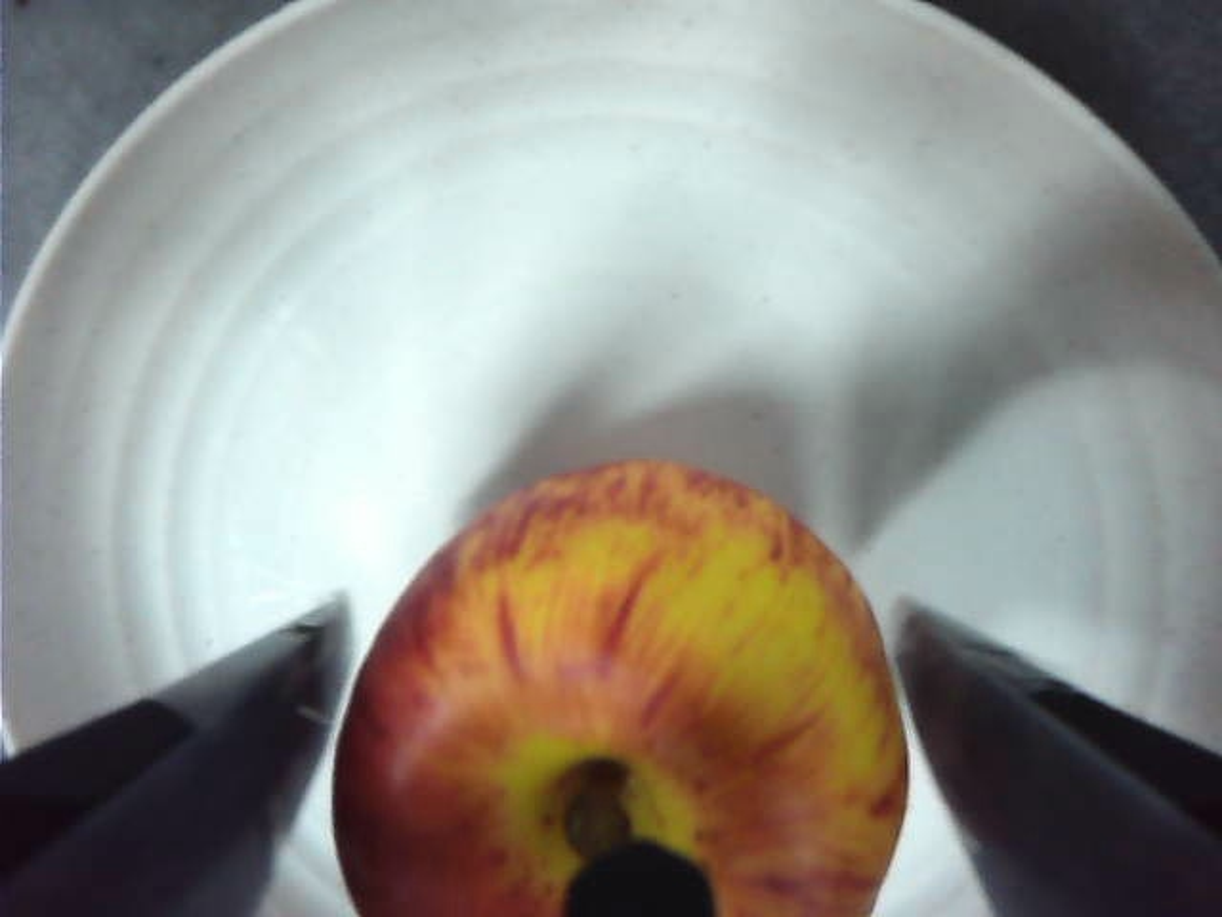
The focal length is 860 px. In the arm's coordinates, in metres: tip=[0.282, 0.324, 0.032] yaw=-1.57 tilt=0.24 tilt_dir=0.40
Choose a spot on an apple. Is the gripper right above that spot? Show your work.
Apple: pixel (623, 698)
Where the gripper would land: (625, 622)
Gap right in the picture ≈ 0.004 m
Gap up in the picture ≈ 0.010 m (measured in the arm's xy plane; from this camera angle, the point appears below the landing spot)
Picture right, in the arm's axes = (cos(yaw), sin(yaw)) = (cos(-1.57), sin(-1.57)) = (0.001, -1.000)
Picture up, in the arm's axes = (-sin(yaw), cos(yaw)) = (1.000, 0.001)
Move = gap right * picture right + gap up * picture up = 0.004 * (0.001, -1.000) + 0.010 * (1.000, 0.001) = (0.010, -0.004) m
New position = tip + move = (0.282, 0.324) + (0.010, -0.004) = (0.292, 0.320) m
Distance to move = sqrt(0.010^2 + (-0.004)^2) = 0.011 m
Lined up (within 0.02 m)? 0.011 < 0.02, so yes
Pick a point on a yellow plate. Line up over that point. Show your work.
Yellow plate: pixel (573, 251)
Where the gripper would land: (625, 622)
Gap right in the picture ≈ -0.010 m
Gap up in the picture ≈ 0.057 m
Picture right, in the arm's axes = (cos(yaw), sin(yaw)) = (cos(-1.57), sin(-1.57)) = (0.001, -1.000)
Picture up, in the arm's axes = (-sin(yaw), cos(yaw)) = (1.000, 0.001)
Move = gap right * picture right + gap up * picture up = -0.010 * (0.001, -1.000) + 0.057 * (1.000, 0.001) = (0.057, 0.010) m
New position = tip + move = (0.282, 0.324) + (0.057, 0.010) = (0.339, 0.334) m
Distance to move = sqrt(0.057^2 + 0.010^2) = 0.058 m
Already lined up (within 0.02 m)? 0.058 >= 0.02, so no
